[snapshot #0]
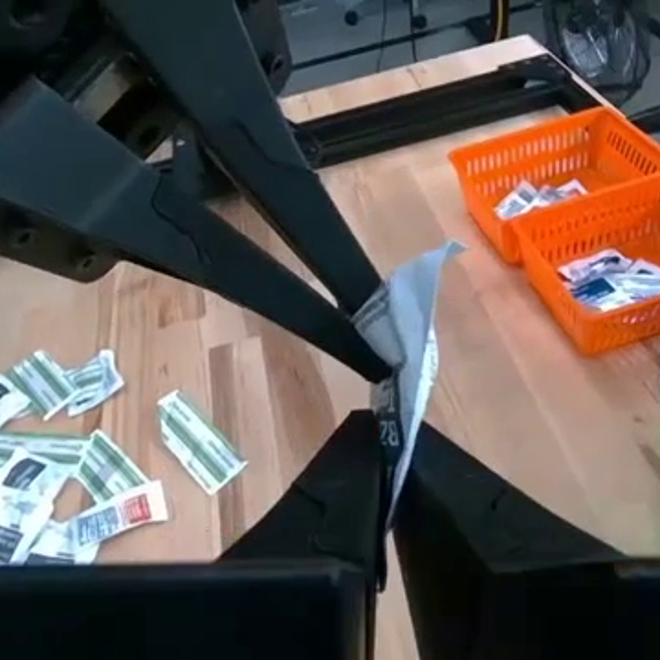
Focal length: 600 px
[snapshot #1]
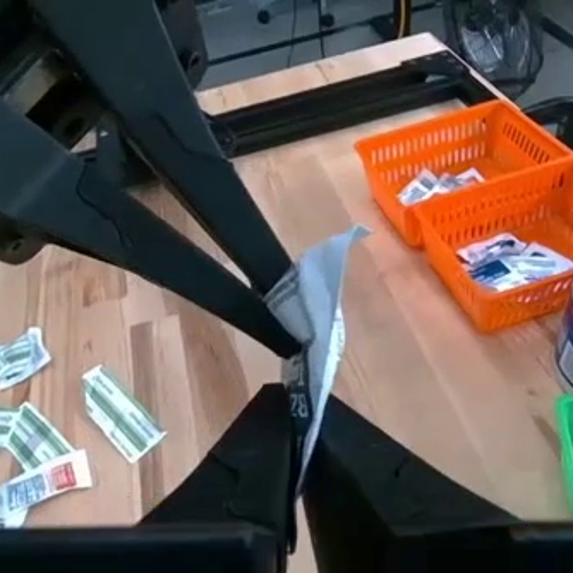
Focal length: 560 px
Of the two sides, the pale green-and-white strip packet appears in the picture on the left.
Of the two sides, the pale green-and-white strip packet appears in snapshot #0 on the left.
